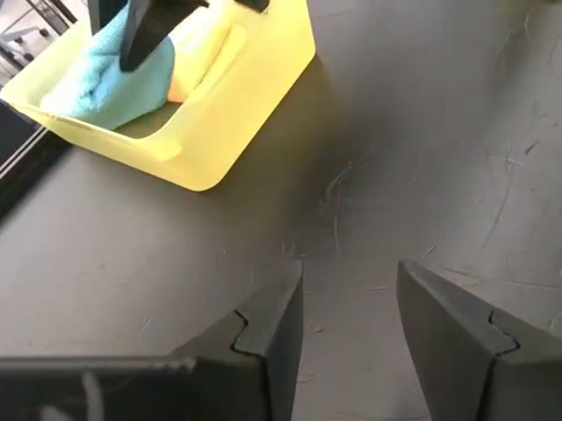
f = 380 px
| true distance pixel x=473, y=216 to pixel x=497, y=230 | 1.4 cm. |
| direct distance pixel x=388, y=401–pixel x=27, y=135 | 256.5 cm. |
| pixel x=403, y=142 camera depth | 24.2 cm. |
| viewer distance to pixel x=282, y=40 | 29.4 cm. |
